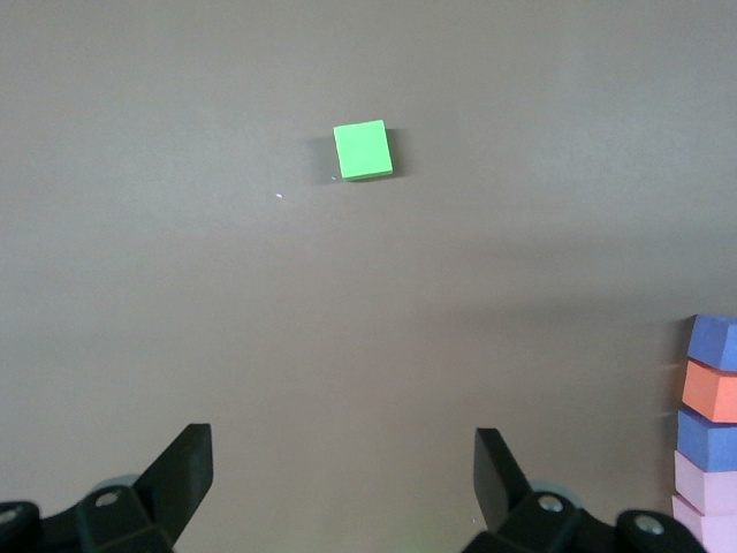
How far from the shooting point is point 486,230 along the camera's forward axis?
1.952 ft

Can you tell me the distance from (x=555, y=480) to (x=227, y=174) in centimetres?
64.0

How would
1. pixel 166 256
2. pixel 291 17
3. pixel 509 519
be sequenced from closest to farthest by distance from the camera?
1. pixel 509 519
2. pixel 291 17
3. pixel 166 256

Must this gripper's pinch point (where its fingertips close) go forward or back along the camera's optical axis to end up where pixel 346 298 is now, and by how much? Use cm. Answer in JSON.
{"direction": "forward", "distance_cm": 45.1}

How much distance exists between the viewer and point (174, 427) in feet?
2.146

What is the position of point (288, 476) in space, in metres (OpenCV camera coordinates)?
(-0.125, 0.291, 0.664)

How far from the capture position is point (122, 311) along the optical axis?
62.5cm

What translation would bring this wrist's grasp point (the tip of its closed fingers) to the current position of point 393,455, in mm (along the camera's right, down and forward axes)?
(41, 194, 490)

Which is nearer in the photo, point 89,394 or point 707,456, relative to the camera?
point 707,456

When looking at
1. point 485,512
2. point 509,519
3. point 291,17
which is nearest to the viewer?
point 509,519

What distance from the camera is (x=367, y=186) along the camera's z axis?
1.930ft

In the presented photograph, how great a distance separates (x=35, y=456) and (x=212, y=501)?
0.274m

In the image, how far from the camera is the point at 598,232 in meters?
0.592

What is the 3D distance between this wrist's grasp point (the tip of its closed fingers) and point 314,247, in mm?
458

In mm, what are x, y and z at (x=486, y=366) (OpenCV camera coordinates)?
(161, 120, 628)

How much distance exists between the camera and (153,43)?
1.849 ft

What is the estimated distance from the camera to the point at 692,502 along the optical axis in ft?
2.022

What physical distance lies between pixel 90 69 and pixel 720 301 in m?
0.893

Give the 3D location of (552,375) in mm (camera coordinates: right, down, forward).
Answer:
(254, 132, 628)

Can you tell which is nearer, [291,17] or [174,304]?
[291,17]

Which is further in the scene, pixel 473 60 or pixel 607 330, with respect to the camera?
pixel 607 330

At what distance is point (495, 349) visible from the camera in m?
0.623

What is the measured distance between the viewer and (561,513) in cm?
10.2

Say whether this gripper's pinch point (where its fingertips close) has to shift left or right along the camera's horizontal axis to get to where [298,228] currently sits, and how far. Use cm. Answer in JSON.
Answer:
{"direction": "left", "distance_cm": 8.8}

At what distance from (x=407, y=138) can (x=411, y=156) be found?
0.023 m

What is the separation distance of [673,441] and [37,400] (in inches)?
36.66

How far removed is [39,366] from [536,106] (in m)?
0.777
